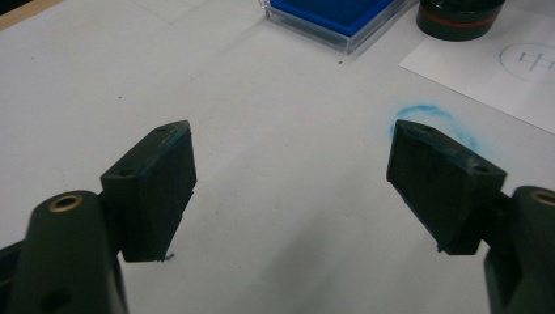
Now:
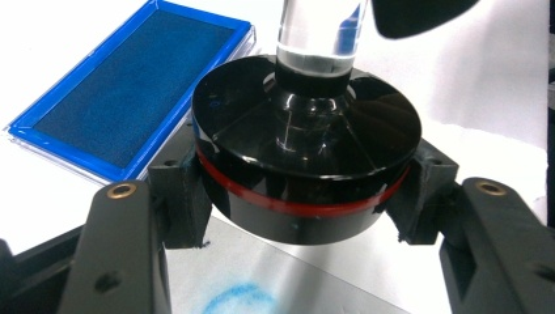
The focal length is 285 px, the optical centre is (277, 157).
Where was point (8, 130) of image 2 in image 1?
[269, 3]
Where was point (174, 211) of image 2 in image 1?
on the gripper
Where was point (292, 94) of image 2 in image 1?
out of view
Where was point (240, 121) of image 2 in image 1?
out of view
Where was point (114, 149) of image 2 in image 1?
[341, 18]
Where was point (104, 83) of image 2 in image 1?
out of view
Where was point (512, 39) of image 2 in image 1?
out of view
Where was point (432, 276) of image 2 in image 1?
out of view
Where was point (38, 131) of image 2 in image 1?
[289, 5]
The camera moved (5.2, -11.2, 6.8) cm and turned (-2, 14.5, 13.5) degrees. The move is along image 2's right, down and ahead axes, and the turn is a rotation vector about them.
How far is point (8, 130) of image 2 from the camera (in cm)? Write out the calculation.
In image 1: (269, 3)
Lens distortion: small
With the camera's turn undone = (269, 3) rotated by (2, -14.5, -13.5) degrees = (154, -4)
Shift in x = 154 - 8 = 146 px
Pixels from centre = 154 - 277 = -123 px
Depth = (focal length * move right - pixels from centre * move ahead) / shift = (285 * 5.2 - (-123) * 6.8) / 146 = (1482 - (-836.4)) / 146 = 2318.4 / 146 = 15.9 cm
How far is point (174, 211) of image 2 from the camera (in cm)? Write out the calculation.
In image 1: it moves with the camera, so can't triangulate
Depth: about 7.6 cm
